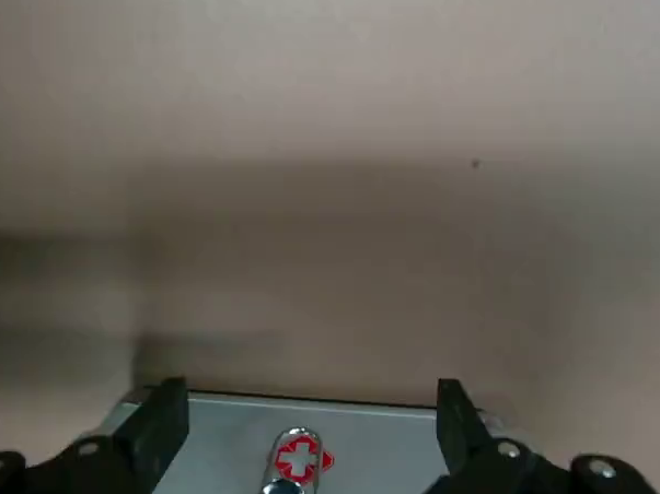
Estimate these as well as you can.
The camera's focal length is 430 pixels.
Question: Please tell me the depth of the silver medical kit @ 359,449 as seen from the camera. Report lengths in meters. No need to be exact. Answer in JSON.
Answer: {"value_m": 0.24}

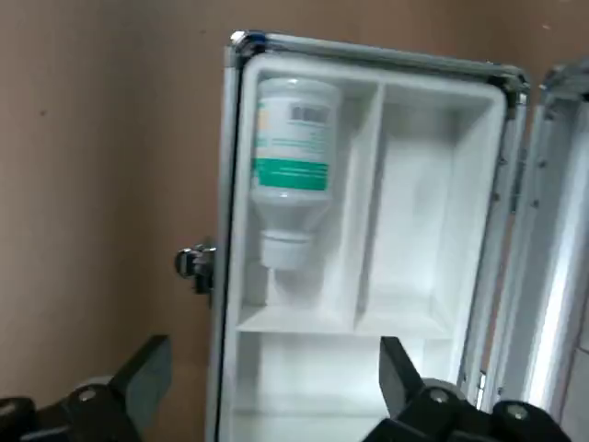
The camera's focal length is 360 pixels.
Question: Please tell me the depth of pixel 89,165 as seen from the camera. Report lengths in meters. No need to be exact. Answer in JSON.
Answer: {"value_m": 0.28}

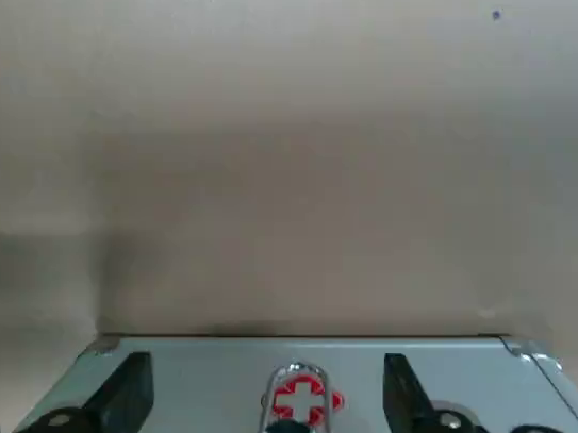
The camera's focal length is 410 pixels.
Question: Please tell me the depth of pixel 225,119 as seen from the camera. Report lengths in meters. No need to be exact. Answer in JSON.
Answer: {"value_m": 0.20}

